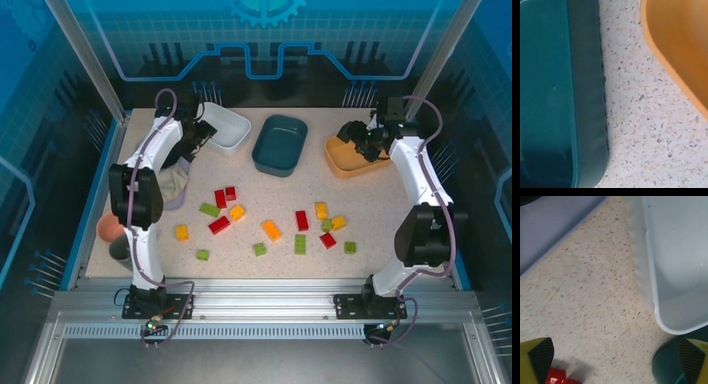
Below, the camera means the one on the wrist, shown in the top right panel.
**Question:** Report the depth value at the teal container near 524,80.
**Answer:** It's roughly 413mm from the lens.

**Question:** Camera-to-point at 611,50 range?
**Answer:** Roughly 340mm from the viewpoint.

**Question:** In terms of distance from the camera, by what margin does the point at 647,177 exceed the point at 678,10?
**Answer:** Estimated 45mm.

**Question:** Work out which of the point at 532,142 and the point at 668,69 is closer to the camera.
**Answer:** Closer: the point at 668,69

